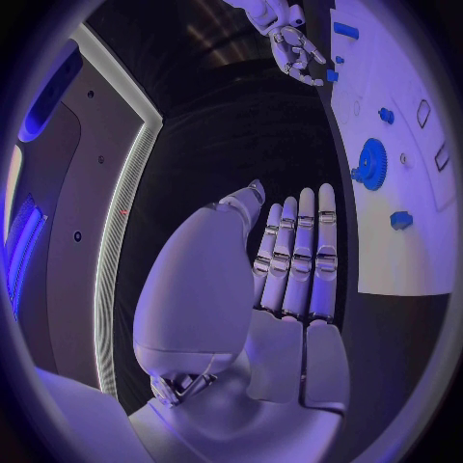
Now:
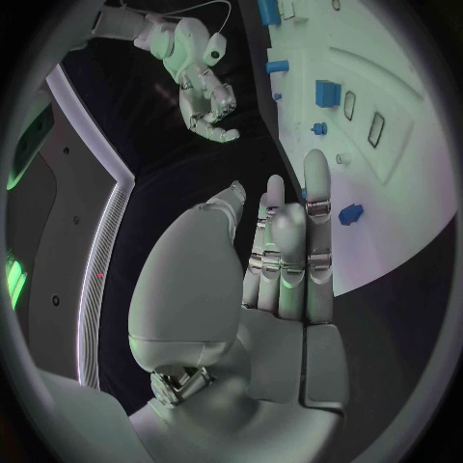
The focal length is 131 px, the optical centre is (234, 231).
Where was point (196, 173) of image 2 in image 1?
[230, 119]
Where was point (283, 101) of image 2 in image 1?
[344, 67]
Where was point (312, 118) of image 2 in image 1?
[378, 100]
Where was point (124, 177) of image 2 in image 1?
[152, 118]
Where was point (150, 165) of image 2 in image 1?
[181, 106]
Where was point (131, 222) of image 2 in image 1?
[158, 162]
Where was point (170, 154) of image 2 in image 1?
[202, 97]
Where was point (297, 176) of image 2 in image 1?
[346, 151]
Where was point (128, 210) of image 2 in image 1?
[155, 151]
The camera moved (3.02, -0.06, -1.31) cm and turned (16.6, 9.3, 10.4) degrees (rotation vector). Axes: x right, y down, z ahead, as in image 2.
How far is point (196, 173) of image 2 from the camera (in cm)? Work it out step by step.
Match in image 1: (230, 119)
Lens distortion: too large to triangulate
Depth by eye ~ 103.5 cm
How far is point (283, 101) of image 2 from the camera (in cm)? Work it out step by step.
Match in image 1: (344, 67)
Lens distortion: too large to triangulate
Depth by eye ~ 22.3 cm
